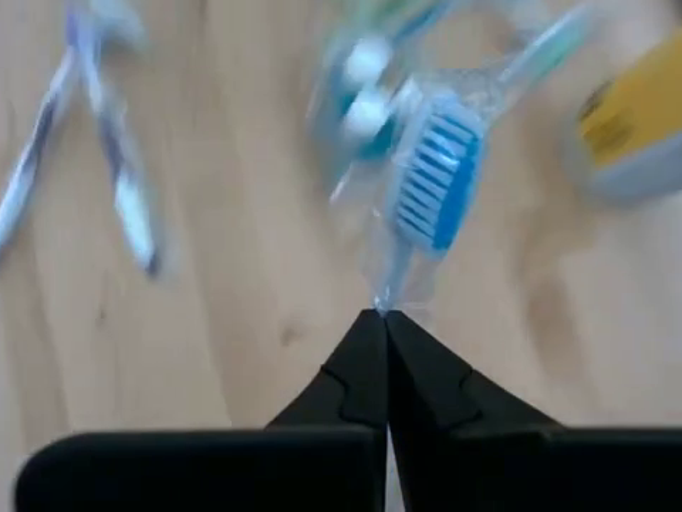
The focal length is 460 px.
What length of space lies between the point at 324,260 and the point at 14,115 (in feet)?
0.76

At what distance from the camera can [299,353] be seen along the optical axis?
0.32 meters

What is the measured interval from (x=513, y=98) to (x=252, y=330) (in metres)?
0.30

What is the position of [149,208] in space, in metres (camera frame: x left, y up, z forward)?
(0.132, 0.033, 0.318)

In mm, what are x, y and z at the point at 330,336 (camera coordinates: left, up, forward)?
(8, -57, 330)

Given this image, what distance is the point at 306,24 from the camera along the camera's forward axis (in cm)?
37.1

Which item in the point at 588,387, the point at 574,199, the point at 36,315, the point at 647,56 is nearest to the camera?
the point at 36,315

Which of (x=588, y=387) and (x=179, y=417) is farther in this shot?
(x=588, y=387)

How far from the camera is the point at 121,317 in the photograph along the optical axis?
0.30m

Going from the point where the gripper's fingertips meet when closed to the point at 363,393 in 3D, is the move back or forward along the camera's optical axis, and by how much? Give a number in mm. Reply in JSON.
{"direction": "back", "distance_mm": 42}

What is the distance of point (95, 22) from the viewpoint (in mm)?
322

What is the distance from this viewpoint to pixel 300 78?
36.1 centimetres

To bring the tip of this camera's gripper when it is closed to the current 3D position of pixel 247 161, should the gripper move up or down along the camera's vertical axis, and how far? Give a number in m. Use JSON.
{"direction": "up", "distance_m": 0.087}

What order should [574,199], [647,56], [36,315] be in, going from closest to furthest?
1. [36,315]
2. [647,56]
3. [574,199]

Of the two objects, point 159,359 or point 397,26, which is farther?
point 397,26

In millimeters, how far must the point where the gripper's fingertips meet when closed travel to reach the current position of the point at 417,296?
246

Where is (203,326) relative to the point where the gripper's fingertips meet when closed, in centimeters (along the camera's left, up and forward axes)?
(10.4, -3.0, 20.3)

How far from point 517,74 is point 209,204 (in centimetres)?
29.1

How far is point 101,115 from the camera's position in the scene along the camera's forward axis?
31.6 cm

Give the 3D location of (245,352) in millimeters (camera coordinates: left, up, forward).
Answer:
(65, -65, 315)

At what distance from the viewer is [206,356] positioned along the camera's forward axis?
1.015ft

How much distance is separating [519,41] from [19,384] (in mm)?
471

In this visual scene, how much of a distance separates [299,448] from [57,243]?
324 mm

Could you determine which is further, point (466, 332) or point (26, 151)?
point (466, 332)

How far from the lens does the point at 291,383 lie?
0.32 meters

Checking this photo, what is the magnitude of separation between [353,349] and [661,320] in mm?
418

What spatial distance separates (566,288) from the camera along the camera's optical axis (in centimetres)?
38.1
